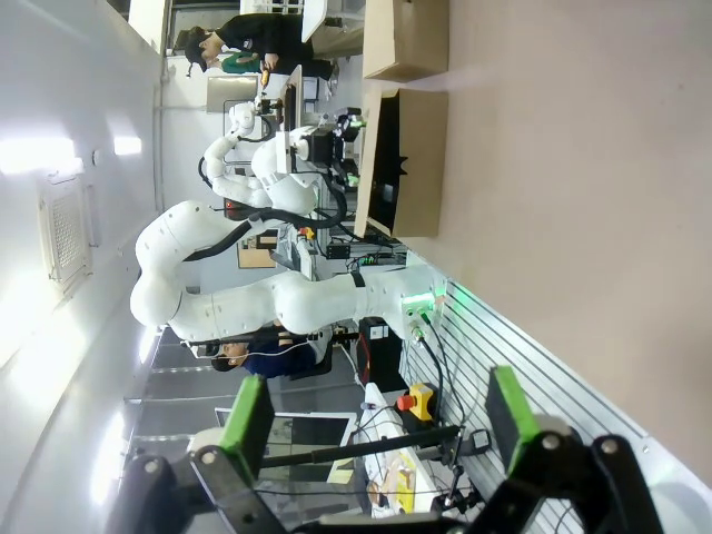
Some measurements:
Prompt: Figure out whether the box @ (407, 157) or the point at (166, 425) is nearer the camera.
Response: The box @ (407, 157)

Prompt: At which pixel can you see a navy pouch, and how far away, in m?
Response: Not in this picture

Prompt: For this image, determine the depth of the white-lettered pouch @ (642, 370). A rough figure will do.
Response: Not in frame

